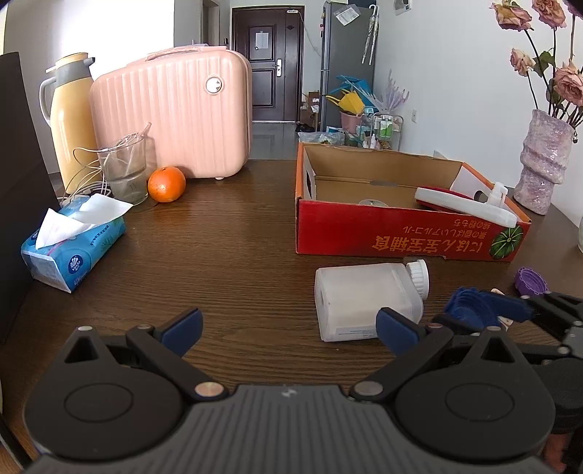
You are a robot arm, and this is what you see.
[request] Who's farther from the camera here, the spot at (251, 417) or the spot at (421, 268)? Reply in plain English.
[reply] The spot at (421, 268) lies farther out.
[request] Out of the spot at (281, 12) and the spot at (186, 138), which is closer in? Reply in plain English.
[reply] It looks like the spot at (186, 138) is nearer.
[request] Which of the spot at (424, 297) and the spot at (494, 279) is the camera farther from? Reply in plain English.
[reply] The spot at (494, 279) is the more distant one.
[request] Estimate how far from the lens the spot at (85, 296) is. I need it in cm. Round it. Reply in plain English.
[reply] Depth: 24cm.
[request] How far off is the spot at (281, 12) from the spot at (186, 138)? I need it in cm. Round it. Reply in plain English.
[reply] It's about 450cm.
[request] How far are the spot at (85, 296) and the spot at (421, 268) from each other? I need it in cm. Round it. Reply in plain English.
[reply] Roughly 36cm in a straight line.
